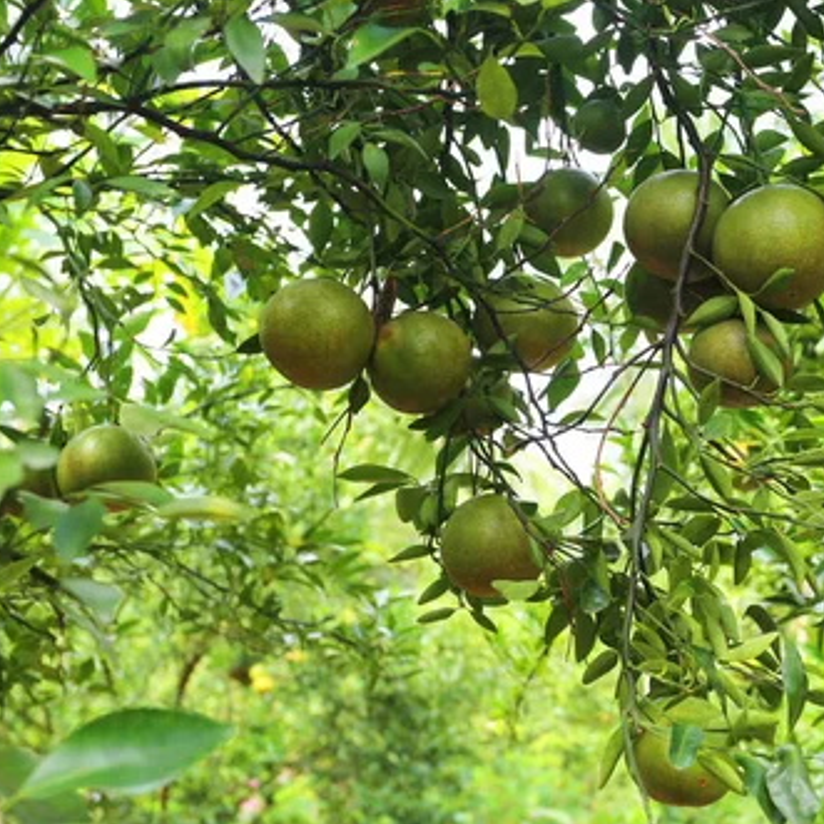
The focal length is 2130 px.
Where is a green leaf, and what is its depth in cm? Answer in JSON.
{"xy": [125, 753], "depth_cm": 79.4}
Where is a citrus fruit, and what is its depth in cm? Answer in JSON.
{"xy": [780, 245], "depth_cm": 109.1}
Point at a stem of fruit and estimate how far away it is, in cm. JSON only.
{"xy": [655, 454], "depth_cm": 107.5}
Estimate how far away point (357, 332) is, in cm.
115.9
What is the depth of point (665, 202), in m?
1.146
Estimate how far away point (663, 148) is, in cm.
126.5
